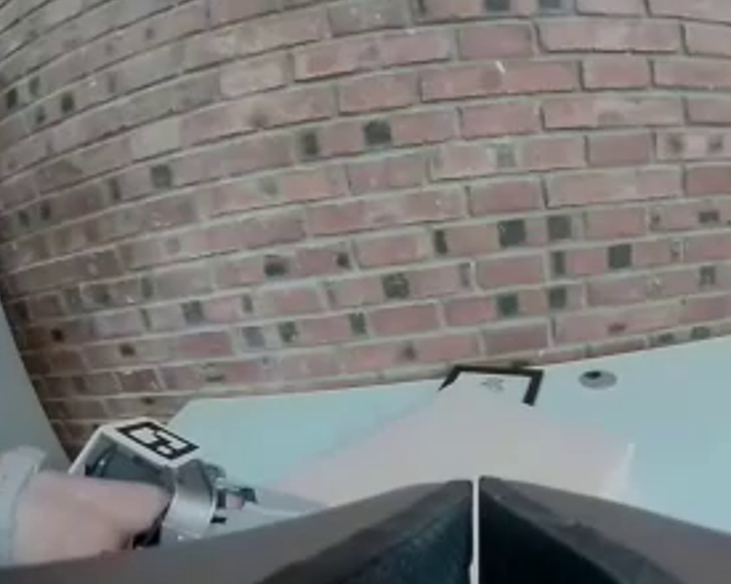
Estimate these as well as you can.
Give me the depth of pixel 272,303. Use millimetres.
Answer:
692
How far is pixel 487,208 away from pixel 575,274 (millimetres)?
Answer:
184
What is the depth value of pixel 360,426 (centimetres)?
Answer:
61.0
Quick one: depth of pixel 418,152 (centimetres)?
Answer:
57.7
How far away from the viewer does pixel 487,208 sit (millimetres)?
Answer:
582
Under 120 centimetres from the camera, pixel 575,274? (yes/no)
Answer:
Yes
